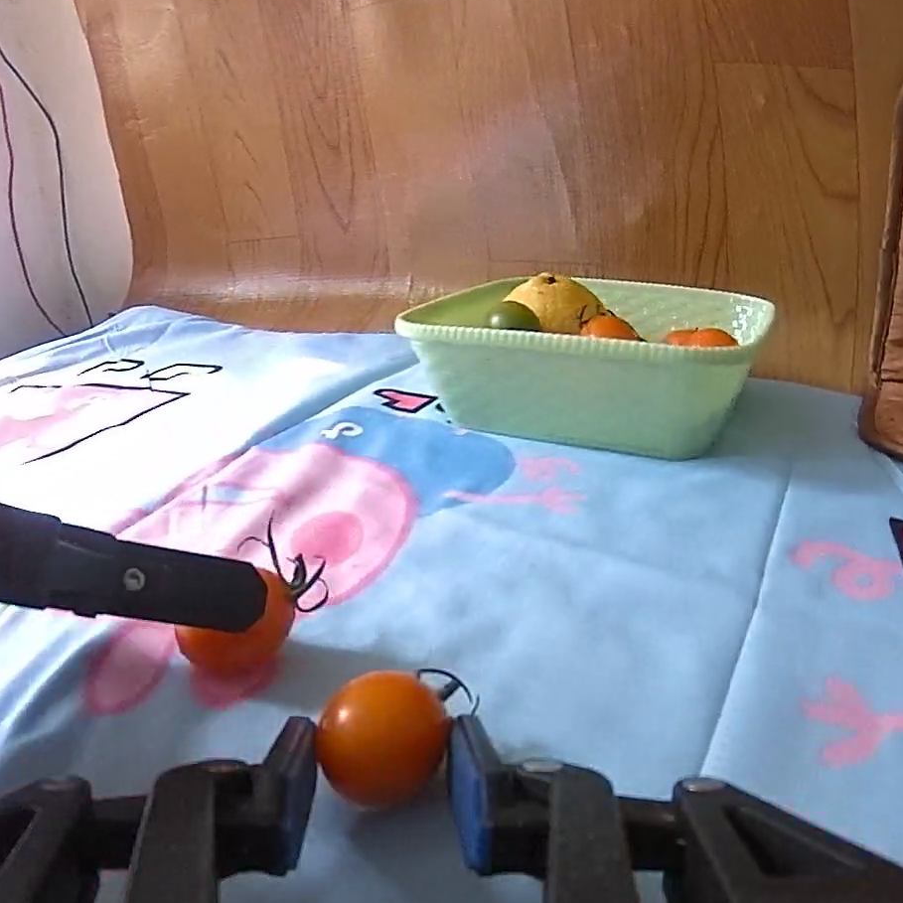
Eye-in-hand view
**Left or right: which way does the pale green square tray located at (614, 394) travel to reach the red tomato located at (382, 726) in this shot?
(A) right (B) left**
B

**Say whether the pale green square tray located at (614, 394) appears up or down from the red tomato located at (382, 726) in the image.
(A) down (B) up**
B

**If someone dragged the red tomato located at (382, 726) to the pale green square tray located at (614, 394), would that drag bring the object closer to the camera or farther from it?
(A) closer (B) farther**
B

**Quick check: is the red tomato located at (382, 726) more than 4 cm wide?
(A) No (B) Yes**
A

